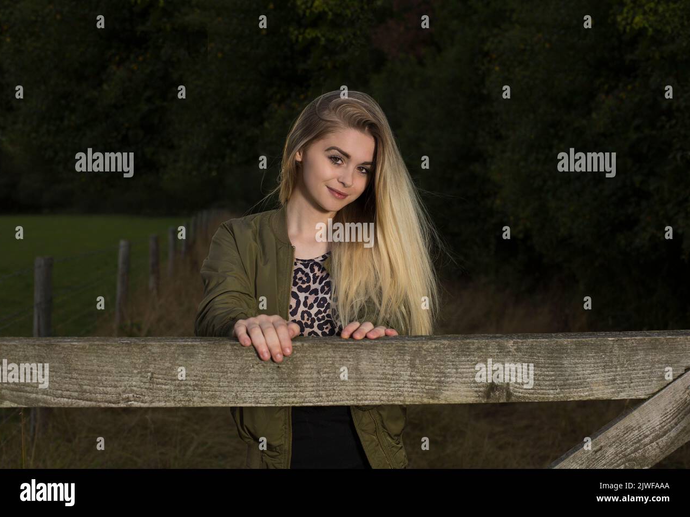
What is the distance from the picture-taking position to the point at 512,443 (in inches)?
251

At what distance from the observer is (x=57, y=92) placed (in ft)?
54.1

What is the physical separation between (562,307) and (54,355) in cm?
866

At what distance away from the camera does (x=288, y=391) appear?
167 cm

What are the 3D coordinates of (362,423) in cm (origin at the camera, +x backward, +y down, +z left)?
(-229, 49, -5)

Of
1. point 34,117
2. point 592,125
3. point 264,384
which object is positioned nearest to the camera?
point 264,384

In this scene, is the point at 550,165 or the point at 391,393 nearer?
the point at 391,393

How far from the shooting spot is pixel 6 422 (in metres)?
5.93

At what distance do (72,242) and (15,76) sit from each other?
2352 centimetres

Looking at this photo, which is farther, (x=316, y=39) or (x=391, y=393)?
(x=316, y=39)

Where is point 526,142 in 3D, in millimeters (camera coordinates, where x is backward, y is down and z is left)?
(-9040, -1367, -2142)

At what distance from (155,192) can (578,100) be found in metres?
46.3

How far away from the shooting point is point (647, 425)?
1.81m

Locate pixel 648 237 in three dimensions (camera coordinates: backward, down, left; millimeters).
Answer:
(-6712, -187, -2655)

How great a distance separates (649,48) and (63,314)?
1085 cm

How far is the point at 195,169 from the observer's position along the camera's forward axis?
51.0ft

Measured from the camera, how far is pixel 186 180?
55.6 ft

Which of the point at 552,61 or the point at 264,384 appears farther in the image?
the point at 552,61

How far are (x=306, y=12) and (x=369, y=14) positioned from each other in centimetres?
115

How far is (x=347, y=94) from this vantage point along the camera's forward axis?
8.40 feet

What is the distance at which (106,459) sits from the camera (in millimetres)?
5160

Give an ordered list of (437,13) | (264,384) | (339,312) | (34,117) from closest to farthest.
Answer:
(264,384)
(339,312)
(437,13)
(34,117)

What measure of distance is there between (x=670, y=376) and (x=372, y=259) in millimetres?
1006
